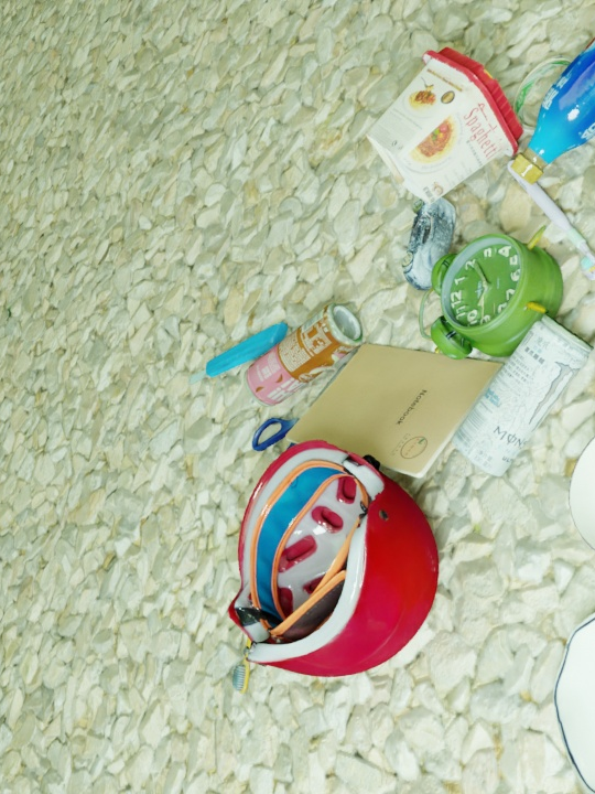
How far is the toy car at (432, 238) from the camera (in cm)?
107.1
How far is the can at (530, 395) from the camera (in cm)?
91.7
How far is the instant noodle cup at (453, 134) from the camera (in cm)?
104.7
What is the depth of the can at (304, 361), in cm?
115.5
